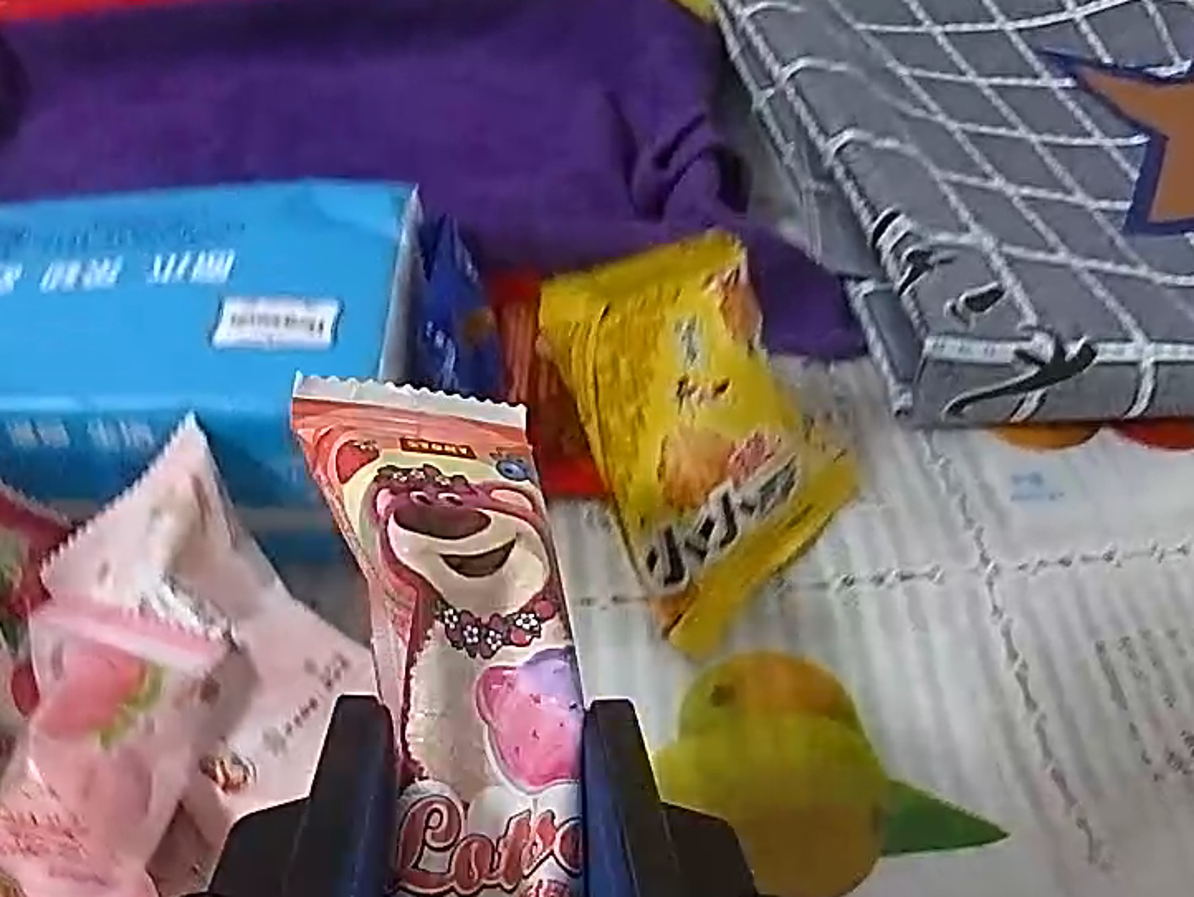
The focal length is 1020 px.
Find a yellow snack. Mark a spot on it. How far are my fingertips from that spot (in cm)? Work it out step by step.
Where the fingertips would meet: pixel (494, 750), depth ≈ 12.9 cm
Yellow snack: pixel (715, 474), depth ≈ 20.7 cm
Forward = object depth - fingertip depth = 20.7 - 12.9 = 7.8 cm
Right of the fingertips ≈ 4.6 cm
Down from the fingertips ≈ -3.6 cm
Distance = √(forward² + right² + down²) = √(7.8² + 4.6² + (-3.6)²) = 9.7 cm
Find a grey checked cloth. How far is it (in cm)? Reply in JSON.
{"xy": [908, 33], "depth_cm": 38.4}
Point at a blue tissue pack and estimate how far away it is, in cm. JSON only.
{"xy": [35, 348], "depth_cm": 21.4}
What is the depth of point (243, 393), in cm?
20.3
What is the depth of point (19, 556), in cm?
21.3
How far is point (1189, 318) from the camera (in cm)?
26.0
